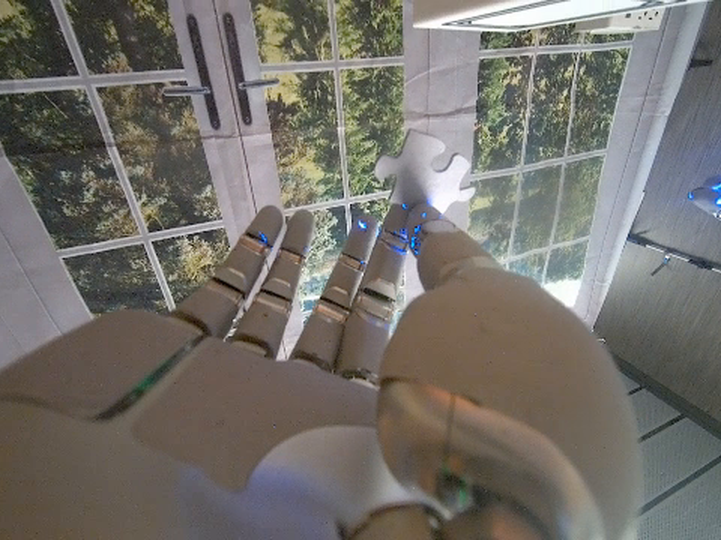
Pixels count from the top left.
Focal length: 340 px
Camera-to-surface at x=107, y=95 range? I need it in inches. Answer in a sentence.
The surface at x=107, y=95 sits about 17.1 inches away.
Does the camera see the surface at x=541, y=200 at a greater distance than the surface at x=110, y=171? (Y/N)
Y
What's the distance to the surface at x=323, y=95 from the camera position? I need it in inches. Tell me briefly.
Around 20.8 inches.
